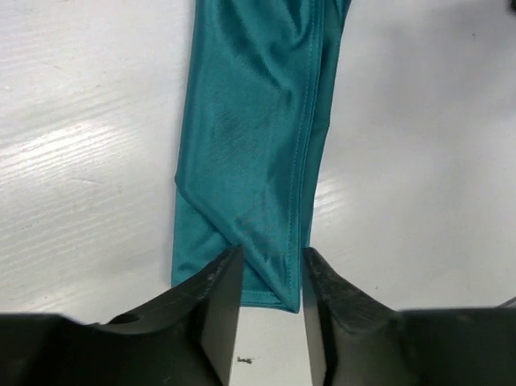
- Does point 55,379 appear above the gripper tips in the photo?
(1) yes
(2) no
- (2) no
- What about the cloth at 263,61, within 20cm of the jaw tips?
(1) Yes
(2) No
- (1) Yes
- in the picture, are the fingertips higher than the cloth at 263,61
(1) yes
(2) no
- (2) no
